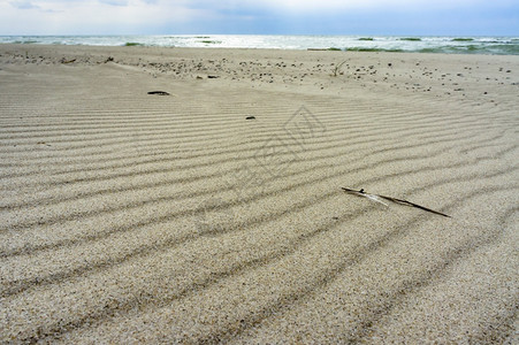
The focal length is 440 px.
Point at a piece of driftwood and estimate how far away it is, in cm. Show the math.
Location: (390, 199)
Edges: (342, 188), (450, 216)
Size in pixels = √((450 - 342)² + (216 - 188)²) = 112 px
Physical size ≈ 20.0 cm
Depth = focal length · physical size / size in pixels = 440 · 20.0 / 112 = 78.6 cm
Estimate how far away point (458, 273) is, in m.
0.586
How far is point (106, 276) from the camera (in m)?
0.558
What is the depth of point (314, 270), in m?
0.584
